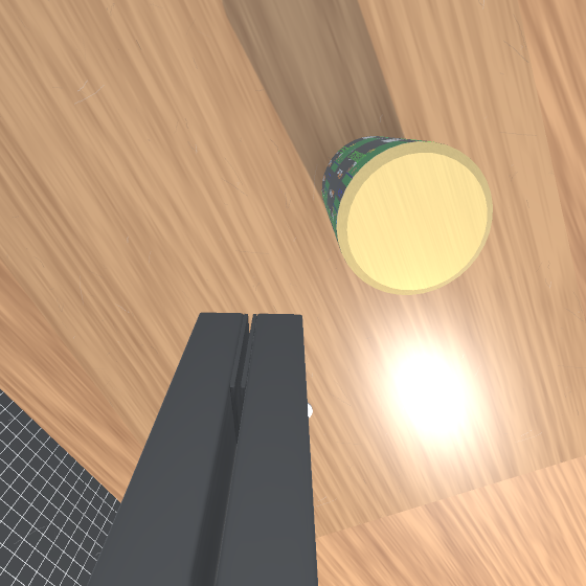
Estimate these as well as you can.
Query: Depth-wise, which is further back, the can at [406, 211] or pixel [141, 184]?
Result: Pixel [141, 184]
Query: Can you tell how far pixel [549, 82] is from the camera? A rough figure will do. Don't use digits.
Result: Twenty-six centimetres
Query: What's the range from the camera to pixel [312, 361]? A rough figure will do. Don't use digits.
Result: Thirty-four centimetres
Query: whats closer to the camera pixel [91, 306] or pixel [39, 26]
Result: Pixel [39, 26]
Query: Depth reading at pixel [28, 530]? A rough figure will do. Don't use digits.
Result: Forty-seven centimetres
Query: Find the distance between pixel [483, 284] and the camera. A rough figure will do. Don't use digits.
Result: Thirty-one centimetres
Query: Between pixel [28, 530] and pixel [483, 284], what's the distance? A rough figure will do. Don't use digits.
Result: Fifty-five centimetres
